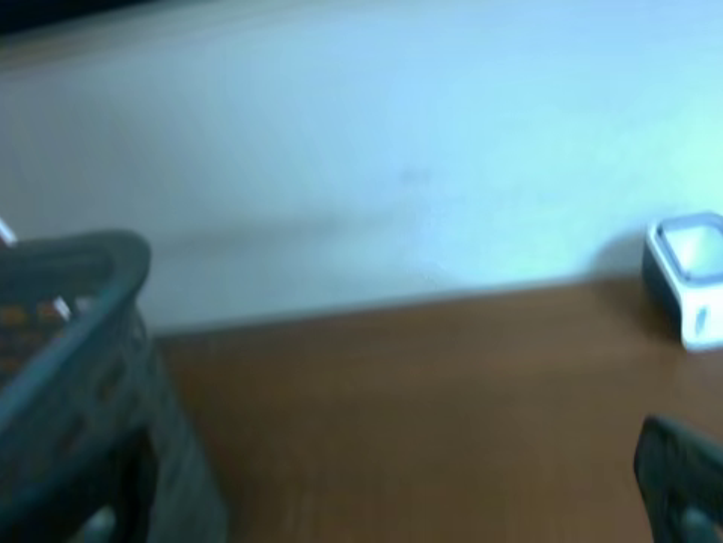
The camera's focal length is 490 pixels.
Figure out the distance from the fingertips to the grey perforated plastic basket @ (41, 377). I need it in inches.
=> 7.2 inches
